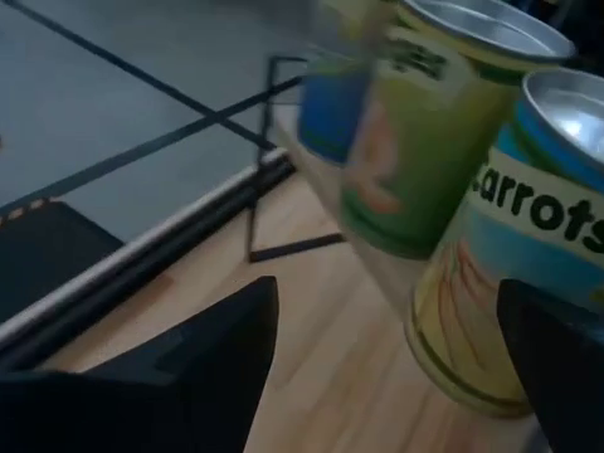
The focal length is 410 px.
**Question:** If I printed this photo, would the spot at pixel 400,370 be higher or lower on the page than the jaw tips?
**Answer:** lower

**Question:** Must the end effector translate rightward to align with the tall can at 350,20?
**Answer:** no

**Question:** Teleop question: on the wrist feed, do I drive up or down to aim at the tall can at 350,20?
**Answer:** up

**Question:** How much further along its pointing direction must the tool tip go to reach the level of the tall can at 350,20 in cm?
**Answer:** 11.3

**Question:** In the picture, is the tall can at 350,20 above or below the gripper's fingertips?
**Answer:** above

